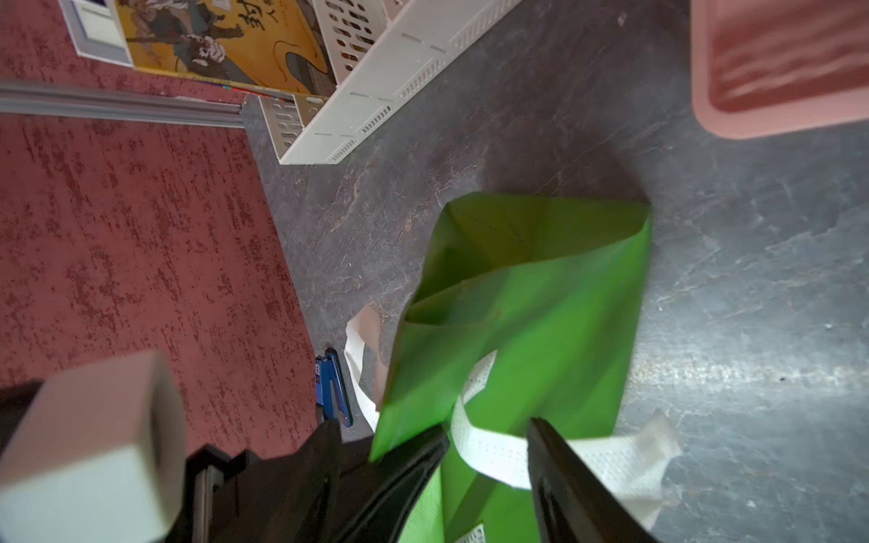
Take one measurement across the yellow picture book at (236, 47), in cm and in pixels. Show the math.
Physical size ≈ 15.7 cm
Edges: (128, 47), (325, 47)
Size in the image = 325 - 128 = 197 px
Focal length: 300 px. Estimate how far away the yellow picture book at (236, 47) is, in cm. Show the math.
Depth = focal length × physical size / size in the image = 300 × 15.7 / 197 = 23.9 cm
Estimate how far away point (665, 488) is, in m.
0.266
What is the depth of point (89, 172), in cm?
52.0
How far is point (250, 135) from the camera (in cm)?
64.5
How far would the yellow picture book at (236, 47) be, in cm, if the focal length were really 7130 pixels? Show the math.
Depth = focal length × physical size / size in the image = 7130 × 15.7 / 197 = 568.2 cm
